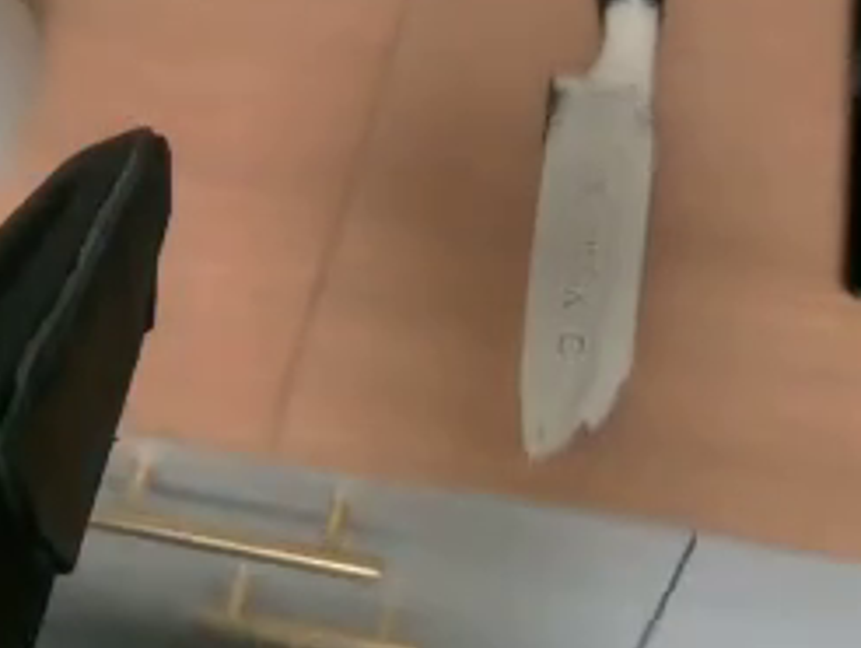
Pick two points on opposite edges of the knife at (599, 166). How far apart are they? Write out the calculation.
True span ≈ 4.0 cm
Opposite edges: (544, 160), (652, 172)
Apparent span = sqrt((652 - 544)^2 + (172 - 160)^2) = 109 px
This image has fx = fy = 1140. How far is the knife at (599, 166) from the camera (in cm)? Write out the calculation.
Depth = focal length * true span / apparent span = 1140 * 4.0 / 109 = 41.8 cm
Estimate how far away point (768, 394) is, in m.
0.396
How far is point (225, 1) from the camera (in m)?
0.480
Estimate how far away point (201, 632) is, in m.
0.754
